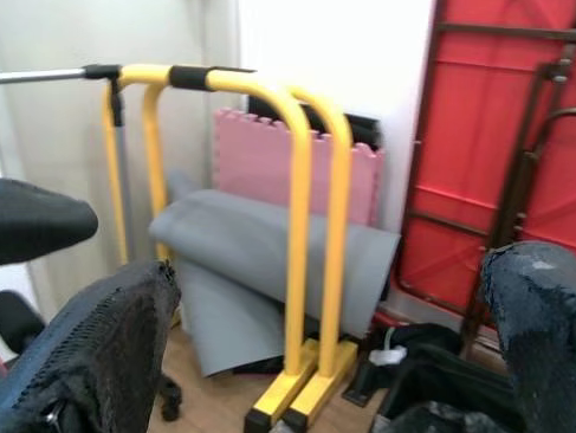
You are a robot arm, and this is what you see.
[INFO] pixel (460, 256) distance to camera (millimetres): 1059
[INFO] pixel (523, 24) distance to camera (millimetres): 861
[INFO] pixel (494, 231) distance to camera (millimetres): 955
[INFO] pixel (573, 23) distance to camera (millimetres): 820
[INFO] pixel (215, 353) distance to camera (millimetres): 1082
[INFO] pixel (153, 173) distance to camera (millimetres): 1145
